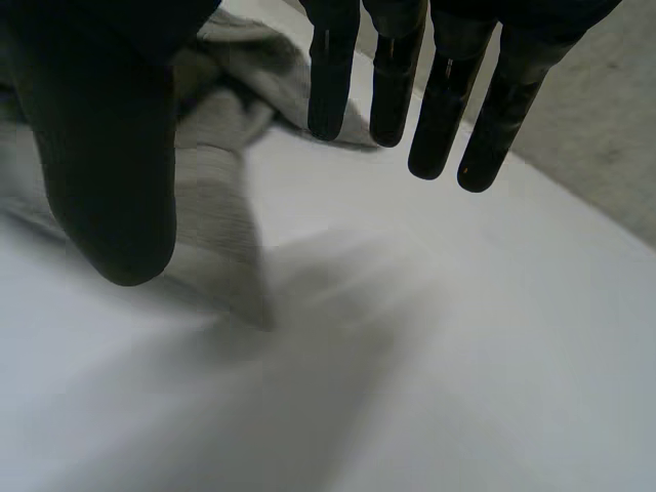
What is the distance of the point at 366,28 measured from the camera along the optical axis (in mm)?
777

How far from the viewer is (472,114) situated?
0.69 metres

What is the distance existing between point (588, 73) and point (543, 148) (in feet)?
0.38

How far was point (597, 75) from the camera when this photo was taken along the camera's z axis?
57.0 cm

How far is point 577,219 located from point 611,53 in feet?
0.77

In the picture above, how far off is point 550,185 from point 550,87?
0.15 meters

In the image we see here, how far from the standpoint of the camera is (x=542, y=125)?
629 mm

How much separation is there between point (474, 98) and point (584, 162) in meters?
0.20

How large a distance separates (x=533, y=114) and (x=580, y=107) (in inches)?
2.51

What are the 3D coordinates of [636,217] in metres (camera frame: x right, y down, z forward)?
(0.453, -0.036, 0.581)

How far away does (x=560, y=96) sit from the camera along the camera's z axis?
605 millimetres

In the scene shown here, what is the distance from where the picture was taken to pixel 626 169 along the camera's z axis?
575 millimetres

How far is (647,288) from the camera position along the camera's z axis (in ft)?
1.64

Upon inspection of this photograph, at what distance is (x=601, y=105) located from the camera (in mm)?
575

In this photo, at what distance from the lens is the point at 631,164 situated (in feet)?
1.87

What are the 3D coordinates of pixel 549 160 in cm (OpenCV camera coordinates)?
(35.7, -13.0, 63.4)

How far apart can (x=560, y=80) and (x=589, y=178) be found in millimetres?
155

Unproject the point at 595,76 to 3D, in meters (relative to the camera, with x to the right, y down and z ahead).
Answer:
(0.388, -0.238, 0.572)
